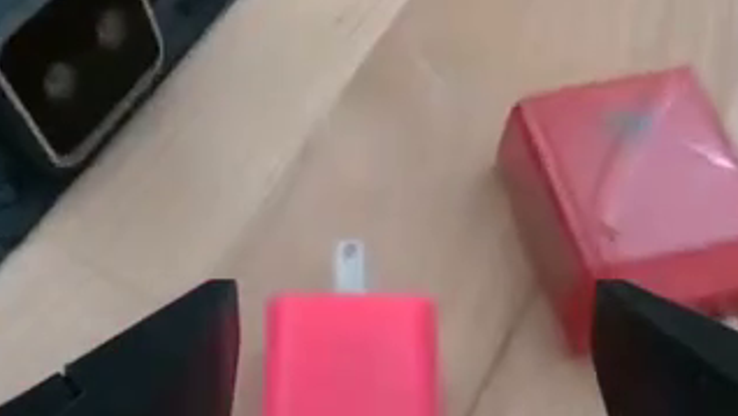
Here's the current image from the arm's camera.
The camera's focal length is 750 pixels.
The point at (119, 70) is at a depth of 17 cm.
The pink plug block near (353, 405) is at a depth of 13 cm.
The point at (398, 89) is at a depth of 20 cm.
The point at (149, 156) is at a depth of 19 cm.
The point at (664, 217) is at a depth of 15 cm.
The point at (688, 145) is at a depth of 16 cm.
